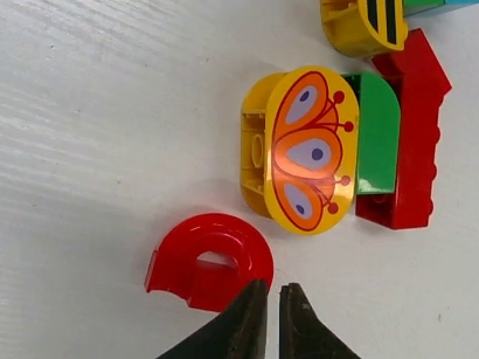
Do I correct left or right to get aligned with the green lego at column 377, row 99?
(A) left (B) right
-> (B) right
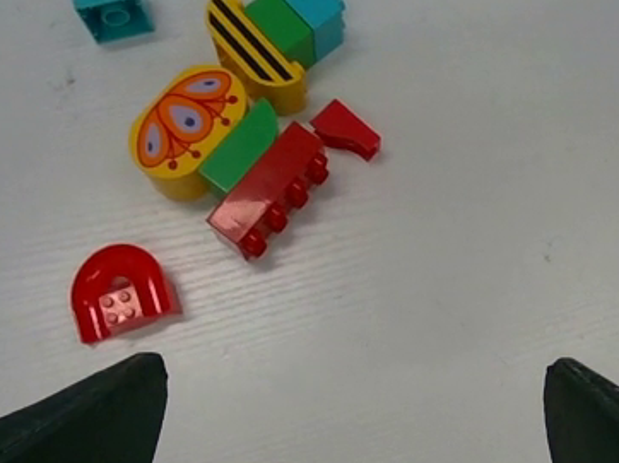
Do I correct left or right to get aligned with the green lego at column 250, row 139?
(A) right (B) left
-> (B) left
